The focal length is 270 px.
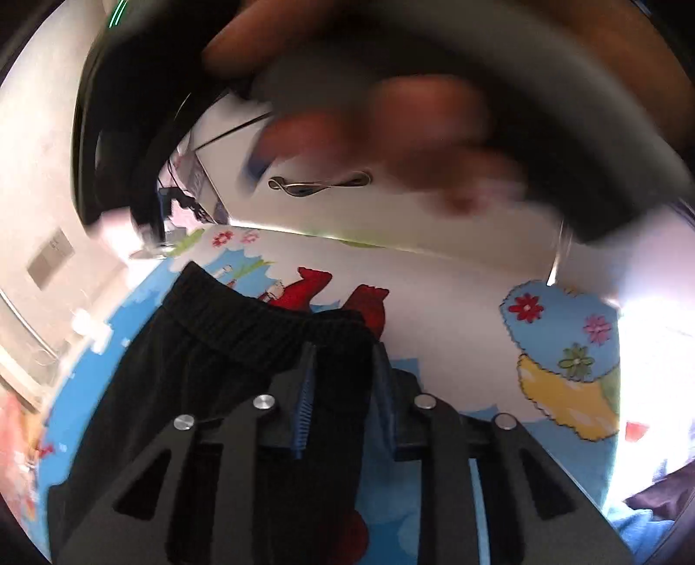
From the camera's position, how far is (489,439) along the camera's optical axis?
6.2cm

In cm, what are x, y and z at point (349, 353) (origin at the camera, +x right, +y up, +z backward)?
(0.1, -3.9, -15.2)

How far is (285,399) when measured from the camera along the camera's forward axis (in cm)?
8.0

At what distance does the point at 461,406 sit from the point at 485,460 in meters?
0.074

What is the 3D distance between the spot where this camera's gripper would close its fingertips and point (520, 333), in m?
0.115

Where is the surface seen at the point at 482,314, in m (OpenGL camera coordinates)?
(0.093, -0.019, -0.169)

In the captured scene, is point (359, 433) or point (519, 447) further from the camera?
point (359, 433)

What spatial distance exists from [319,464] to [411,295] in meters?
0.134

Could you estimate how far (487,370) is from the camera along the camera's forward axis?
0.459ft

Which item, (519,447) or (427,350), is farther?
(427,350)

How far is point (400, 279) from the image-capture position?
0.214 m

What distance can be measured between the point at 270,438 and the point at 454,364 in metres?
0.122

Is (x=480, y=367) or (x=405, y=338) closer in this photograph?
(x=480, y=367)

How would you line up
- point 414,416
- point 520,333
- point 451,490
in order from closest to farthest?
1. point 451,490
2. point 414,416
3. point 520,333

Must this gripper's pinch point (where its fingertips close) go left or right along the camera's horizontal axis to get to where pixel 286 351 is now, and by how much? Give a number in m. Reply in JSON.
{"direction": "left", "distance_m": 0.037}

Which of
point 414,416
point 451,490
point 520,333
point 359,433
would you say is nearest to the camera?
point 451,490

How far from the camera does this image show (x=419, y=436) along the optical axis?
2.59 inches

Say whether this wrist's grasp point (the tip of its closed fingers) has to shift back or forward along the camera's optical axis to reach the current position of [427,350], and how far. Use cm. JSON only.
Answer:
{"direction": "forward", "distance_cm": 3.2}

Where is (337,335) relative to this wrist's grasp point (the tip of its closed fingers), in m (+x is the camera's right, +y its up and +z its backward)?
(-0.006, 0.006, -0.029)

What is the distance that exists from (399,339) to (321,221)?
207mm

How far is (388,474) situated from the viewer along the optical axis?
0.109 metres

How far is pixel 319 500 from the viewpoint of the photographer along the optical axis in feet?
0.323

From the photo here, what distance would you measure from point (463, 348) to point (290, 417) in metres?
0.123

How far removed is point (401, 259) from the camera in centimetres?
23.1

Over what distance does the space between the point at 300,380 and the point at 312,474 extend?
61mm

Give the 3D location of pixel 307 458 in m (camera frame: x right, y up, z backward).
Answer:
(-0.020, -0.085, -0.112)

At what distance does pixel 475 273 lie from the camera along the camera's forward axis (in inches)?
7.75
